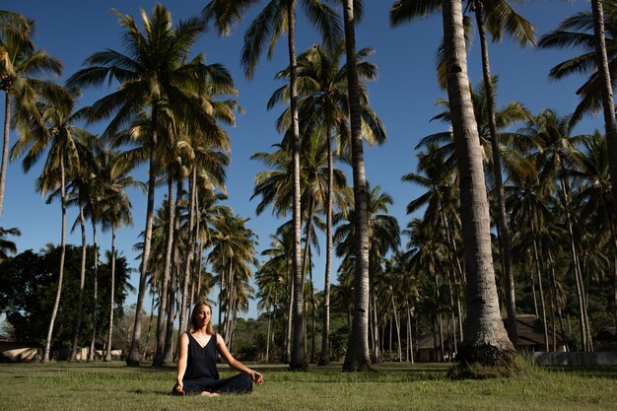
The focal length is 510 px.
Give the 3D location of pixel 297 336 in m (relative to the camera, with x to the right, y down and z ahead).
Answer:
(-0.39, 4.51, 17.41)

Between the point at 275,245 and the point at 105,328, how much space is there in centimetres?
1601

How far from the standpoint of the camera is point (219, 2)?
63.9 feet

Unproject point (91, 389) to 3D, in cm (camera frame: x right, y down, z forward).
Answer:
(-322, 273, 749)

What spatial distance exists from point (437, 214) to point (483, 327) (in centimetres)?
2735

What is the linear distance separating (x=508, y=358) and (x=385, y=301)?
55829 millimetres

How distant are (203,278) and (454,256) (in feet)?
127

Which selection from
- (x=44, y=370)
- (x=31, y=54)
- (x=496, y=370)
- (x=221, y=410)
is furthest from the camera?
(x=31, y=54)

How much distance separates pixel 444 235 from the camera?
46.6 meters

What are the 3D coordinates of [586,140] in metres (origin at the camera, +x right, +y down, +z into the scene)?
(16.36, -3.82, 29.70)

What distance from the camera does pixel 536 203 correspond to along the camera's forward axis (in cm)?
3375

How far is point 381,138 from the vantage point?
23469 mm

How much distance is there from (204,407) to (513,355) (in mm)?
5590

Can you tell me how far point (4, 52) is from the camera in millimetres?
18828

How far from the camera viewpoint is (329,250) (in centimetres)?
2523

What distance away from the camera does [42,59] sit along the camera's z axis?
21.7 m

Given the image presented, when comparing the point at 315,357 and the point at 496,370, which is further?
the point at 315,357

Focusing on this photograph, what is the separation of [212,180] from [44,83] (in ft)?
42.0

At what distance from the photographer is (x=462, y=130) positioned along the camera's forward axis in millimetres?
9969

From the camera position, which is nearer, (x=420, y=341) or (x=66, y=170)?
(x=66, y=170)

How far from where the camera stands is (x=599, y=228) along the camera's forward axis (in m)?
34.6

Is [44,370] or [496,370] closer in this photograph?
[496,370]

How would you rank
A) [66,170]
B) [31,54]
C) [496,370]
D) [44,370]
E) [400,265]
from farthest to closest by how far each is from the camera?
[400,265] → [66,170] → [31,54] → [44,370] → [496,370]
